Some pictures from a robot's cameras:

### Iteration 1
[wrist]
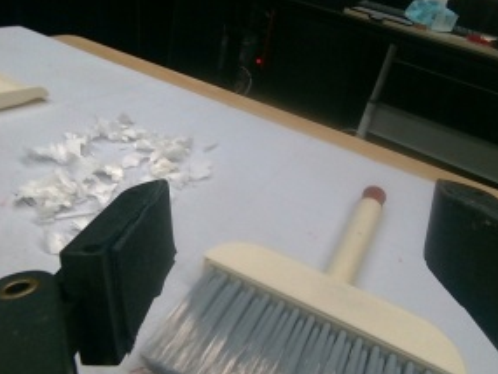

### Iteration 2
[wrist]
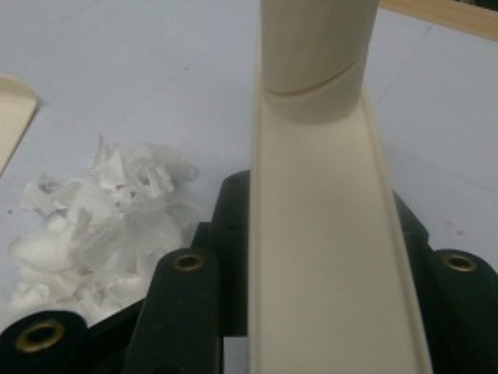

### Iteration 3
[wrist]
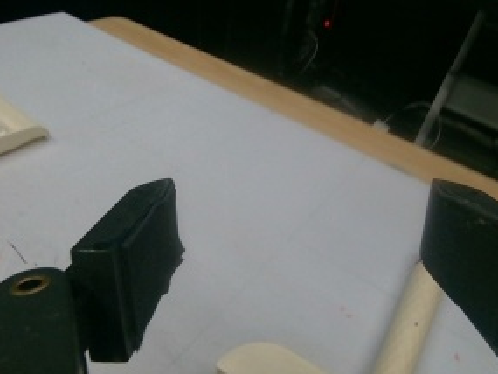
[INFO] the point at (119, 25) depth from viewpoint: 629 millimeters
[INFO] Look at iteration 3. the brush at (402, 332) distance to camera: 239 millimeters
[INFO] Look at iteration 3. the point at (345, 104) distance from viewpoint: 1906 millimeters
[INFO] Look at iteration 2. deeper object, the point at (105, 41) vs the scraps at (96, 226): the point at (105, 41)
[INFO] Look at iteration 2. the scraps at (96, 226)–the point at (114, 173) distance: 39 millimeters
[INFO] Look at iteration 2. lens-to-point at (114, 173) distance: 167 millimeters
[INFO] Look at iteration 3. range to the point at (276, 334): 231 millimeters
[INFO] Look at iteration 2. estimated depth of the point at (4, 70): 253 millimeters
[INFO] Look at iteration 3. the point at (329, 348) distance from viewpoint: 227 millimeters
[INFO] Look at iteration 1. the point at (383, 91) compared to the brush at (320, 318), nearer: the brush at (320, 318)
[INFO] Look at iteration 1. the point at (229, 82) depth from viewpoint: 1998 millimeters
